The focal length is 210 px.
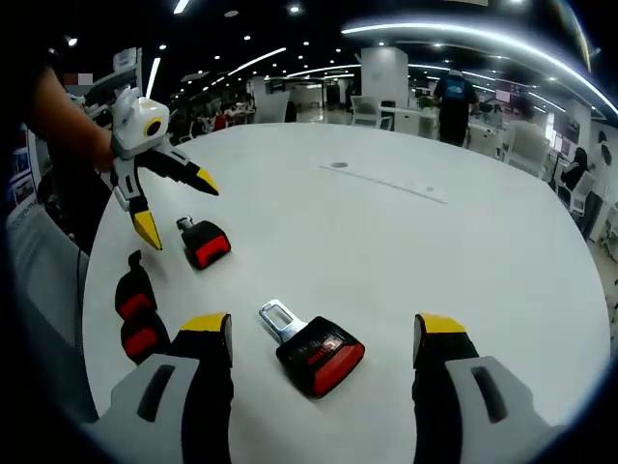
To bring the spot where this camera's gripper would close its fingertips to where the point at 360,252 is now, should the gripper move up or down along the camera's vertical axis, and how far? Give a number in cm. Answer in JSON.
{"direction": "up", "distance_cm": 3.5}

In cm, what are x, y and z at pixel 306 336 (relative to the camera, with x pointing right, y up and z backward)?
(-0.6, -7.4, -12.7)

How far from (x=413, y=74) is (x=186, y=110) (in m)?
6.863

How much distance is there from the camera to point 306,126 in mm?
1134

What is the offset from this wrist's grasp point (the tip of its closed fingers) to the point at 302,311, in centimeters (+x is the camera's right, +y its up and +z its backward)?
(-1.6, -1.2, -4.7)

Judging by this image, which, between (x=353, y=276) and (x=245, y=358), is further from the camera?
(x=353, y=276)

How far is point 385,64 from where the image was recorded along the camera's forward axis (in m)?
3.902

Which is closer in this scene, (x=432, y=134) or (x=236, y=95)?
(x=432, y=134)

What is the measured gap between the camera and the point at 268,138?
86.7cm

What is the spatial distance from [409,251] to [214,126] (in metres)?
5.660

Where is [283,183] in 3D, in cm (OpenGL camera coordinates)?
(-6.8, 9.7, -42.0)

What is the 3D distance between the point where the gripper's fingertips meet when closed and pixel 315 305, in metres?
0.053

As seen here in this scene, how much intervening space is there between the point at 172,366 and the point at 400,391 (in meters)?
0.144

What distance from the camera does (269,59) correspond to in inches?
184.86

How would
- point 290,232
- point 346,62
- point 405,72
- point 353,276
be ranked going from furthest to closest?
point 346,62 > point 405,72 > point 290,232 > point 353,276

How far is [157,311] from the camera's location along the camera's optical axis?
16.2 cm

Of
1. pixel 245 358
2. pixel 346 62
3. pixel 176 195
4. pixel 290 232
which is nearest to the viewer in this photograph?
pixel 245 358

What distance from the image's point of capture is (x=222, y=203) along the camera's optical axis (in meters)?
0.364

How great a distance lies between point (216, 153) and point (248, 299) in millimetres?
768

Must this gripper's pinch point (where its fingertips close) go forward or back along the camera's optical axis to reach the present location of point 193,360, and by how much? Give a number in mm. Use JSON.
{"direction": "back", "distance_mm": 75}

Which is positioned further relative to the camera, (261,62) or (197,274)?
(261,62)

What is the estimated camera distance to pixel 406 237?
0.827 feet

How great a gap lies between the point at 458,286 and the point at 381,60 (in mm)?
6135

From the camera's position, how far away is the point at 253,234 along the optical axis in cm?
27.3

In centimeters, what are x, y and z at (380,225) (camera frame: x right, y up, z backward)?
(9.1, 0.5, -27.7)

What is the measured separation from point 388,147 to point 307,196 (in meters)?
0.491

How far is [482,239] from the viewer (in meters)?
0.234
